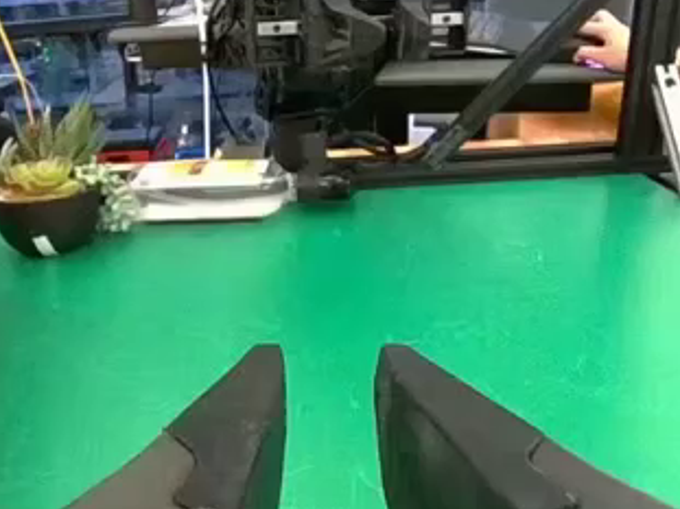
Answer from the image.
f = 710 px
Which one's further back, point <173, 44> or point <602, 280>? Point <173, 44>
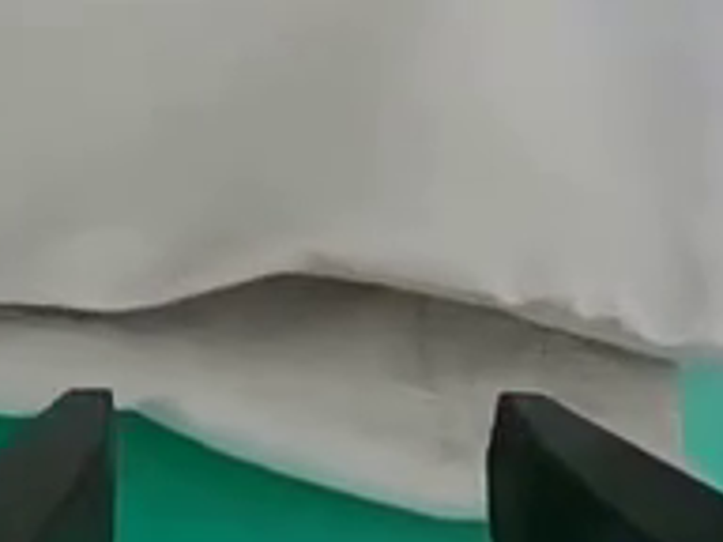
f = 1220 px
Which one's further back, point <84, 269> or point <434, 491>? Point <434, 491>
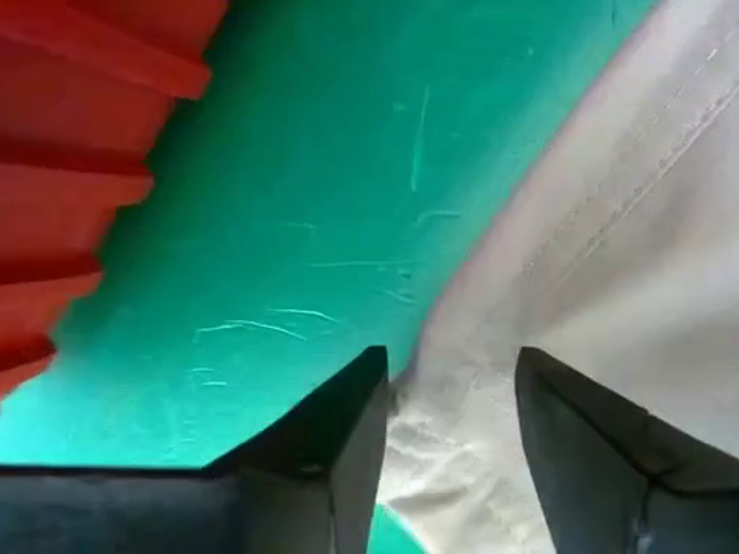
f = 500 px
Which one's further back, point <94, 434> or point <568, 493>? Point <94, 434>
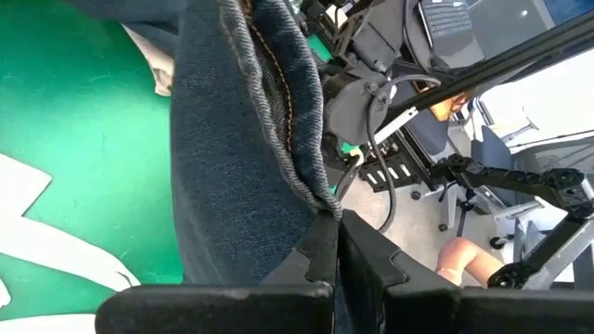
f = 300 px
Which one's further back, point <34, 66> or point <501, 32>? Point <501, 32>
